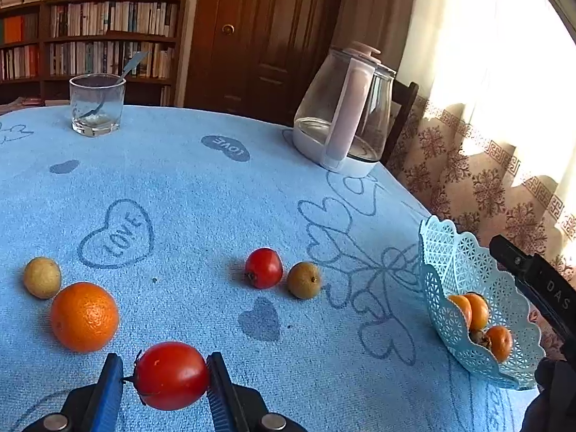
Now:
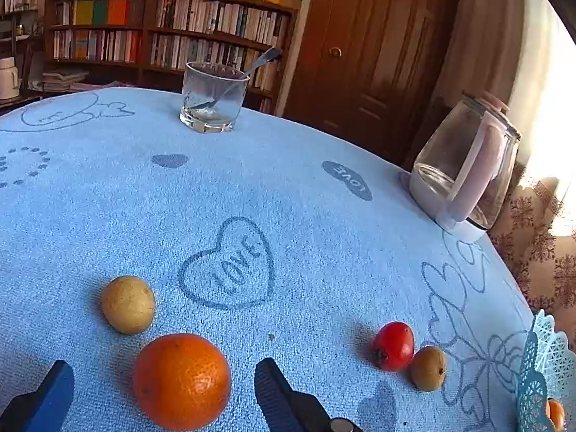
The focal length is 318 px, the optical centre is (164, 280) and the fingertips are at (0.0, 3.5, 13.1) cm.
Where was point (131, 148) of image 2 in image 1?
[33, 164]
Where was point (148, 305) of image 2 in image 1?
[55, 274]
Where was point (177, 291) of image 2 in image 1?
[78, 263]
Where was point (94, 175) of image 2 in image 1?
[6, 193]
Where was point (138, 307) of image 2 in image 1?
[47, 276]
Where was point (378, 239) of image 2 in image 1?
[252, 191]
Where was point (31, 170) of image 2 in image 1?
out of view
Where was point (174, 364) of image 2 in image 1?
[69, 301]
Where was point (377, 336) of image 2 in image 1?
[246, 263]
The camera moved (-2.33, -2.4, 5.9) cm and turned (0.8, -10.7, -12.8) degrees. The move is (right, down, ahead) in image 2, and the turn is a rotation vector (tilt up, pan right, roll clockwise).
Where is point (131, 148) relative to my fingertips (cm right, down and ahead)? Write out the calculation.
Same point in image 1: (33, 164)
Lens distortion: too large to triangulate
Depth ≈ 27.8 cm
Right of the camera ≈ -3.1 cm
Down from the camera ≈ -12.3 cm
From the fingertips = (right, down, depth) − fingertips = (-3.1, -12.3, 27.8) − (0.0, 3.5, 13.1) = (-3.1, -15.8, 14.7) cm
Is that point where the fingertips would close? no
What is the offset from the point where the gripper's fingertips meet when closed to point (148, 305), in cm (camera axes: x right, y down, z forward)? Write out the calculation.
Same point in image 1: (55, 274)
Lens distortion: small
Without the rotation = (55, 274) rotated by (-0.8, 10.7, 12.8) degrees = (121, 262)
Parallax in y = 262 − 305 = -43 px
Pixels from centre = 262 − 280 = -18 px
Depth = (focal length × move down − pixels from centre × move ahead) / parallax = (318 × (-2.4) − (-18) × 5.9) / (-43) = (-763.2 − (-106.2)) / (-43) = -657 / (-43) = 15.3 cm
Right of the camera = (x − centre x) × depth / focal length = (148 − 164) × 15.3 / 318 = -0.8 cm
Down from the camera = (y − centre y) × depth / focal length = (305 − 280) × 15.3 / 318 = 1.2 cm
From the fingertips = (right, down, depth) − fingertips = (-0.8, 1.2, 15.3) − (0.0, 3.5, 13.1) = (-0.8, -2.3, 2.2) cm
Is that point where the fingertips would close? no
